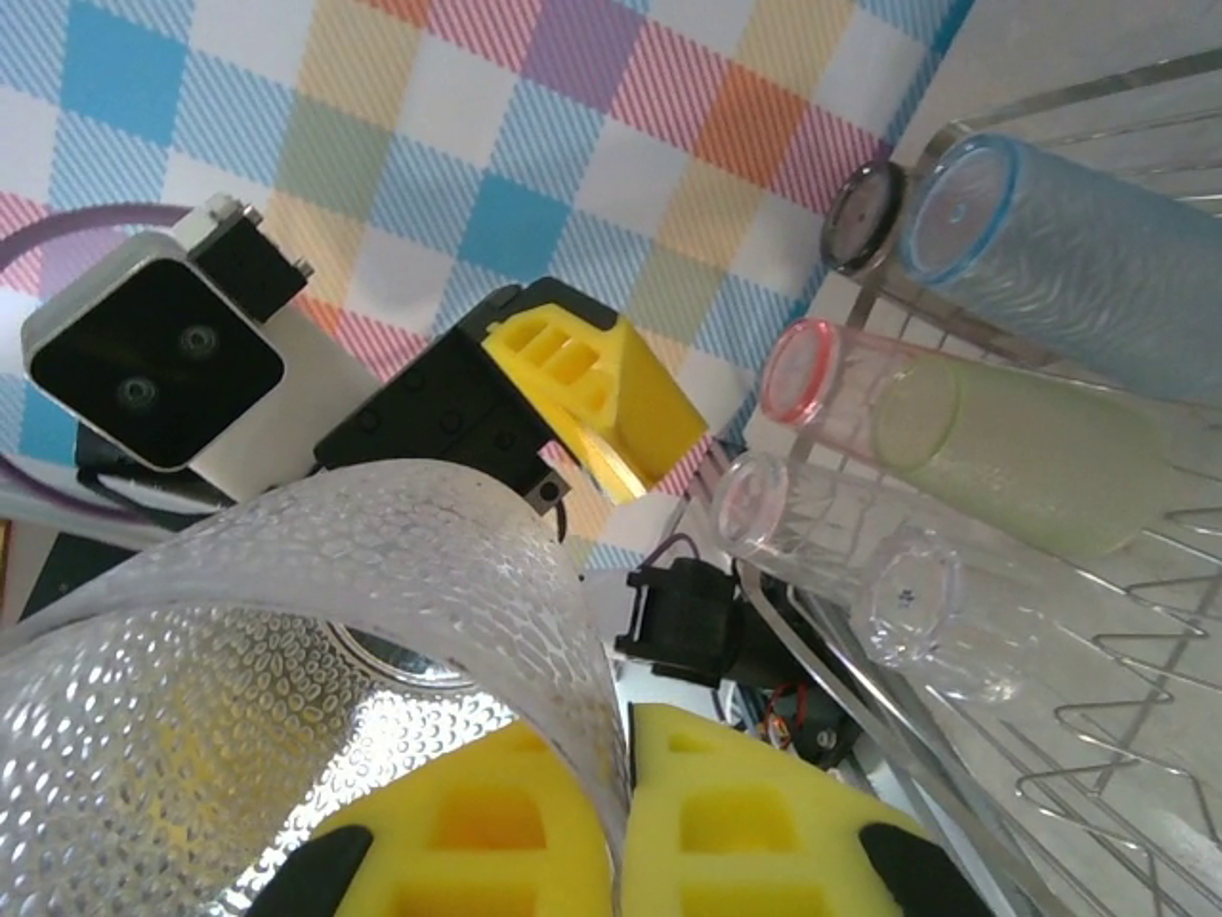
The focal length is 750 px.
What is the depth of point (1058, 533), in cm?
34.9
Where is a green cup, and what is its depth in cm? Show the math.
Location: (1012, 449)
Edge pixels: (988, 522), (1055, 381)
Span in pixels = √((1055 − 988)² + (522 − 381)²) = 156 px
Physical span ≈ 6.8 cm
Depth = focal length × physical span / span in pixels = 750 × 6.8 / 156 = 32.7 cm
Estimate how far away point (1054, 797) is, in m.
0.36
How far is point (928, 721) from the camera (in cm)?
45.9
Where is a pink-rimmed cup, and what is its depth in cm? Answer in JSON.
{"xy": [802, 373], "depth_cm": 39.3}
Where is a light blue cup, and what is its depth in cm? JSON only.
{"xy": [1089, 230], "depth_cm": 29.4}
